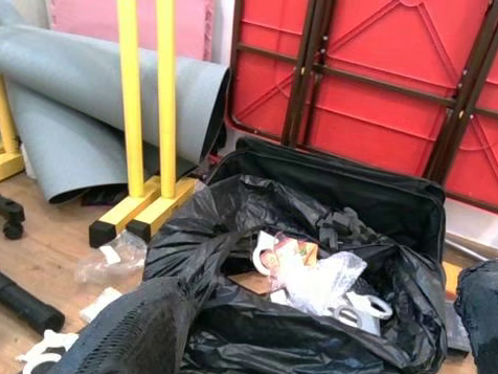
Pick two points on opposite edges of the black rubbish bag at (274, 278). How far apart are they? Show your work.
True size ≈ 50.0 cm
Opposite edges: (148, 247), (444, 320)
Size in the image = √((444 − 148)² + (320 − 247)²) = 305 px
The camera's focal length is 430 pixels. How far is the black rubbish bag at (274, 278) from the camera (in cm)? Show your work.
Depth = focal length × true size / size in the image = 430 × 50.0 / 305 = 70.5 cm
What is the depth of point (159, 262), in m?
0.712
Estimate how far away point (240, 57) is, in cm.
117.6
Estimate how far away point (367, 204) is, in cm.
91.6
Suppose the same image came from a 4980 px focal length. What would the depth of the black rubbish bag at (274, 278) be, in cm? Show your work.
Depth = focal length × true size / size in the image = 4980 × 50.0 / 305 = 816.4 cm
